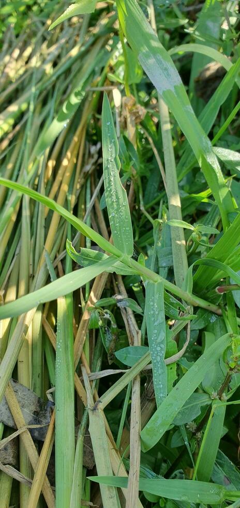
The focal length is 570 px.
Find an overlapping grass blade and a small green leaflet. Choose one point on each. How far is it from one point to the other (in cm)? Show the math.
Overlapping grass blade: at (175, 489), depth ≈ 33.7 cm
Small green leaflet: at (114, 186), depth ≈ 36.5 cm
Gap across the image ≈ 18.5 cm
Depth gap = 36.5 − 33.7 = 2.8 cm
Distance = √(gap across the image² + depth gap²) = √(18.5² + 2.8²) = 18.7 cm
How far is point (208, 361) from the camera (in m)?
0.354
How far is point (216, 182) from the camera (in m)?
0.408
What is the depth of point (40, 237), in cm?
47.6
